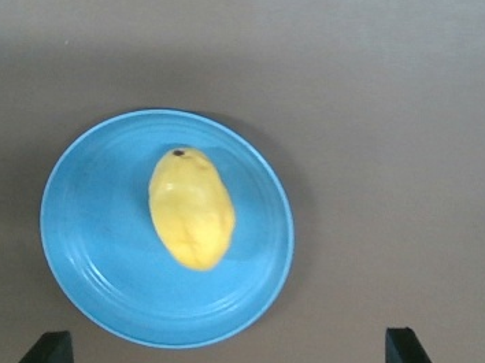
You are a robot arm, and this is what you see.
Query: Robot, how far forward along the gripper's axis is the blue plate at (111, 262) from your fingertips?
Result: Approx. 26.6 cm.
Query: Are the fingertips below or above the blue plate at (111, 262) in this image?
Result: The fingertips appear below the blue plate at (111, 262) in the image.
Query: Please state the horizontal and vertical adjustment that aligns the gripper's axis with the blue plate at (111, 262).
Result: Move 11.3 cm left and 6.6 cm down.
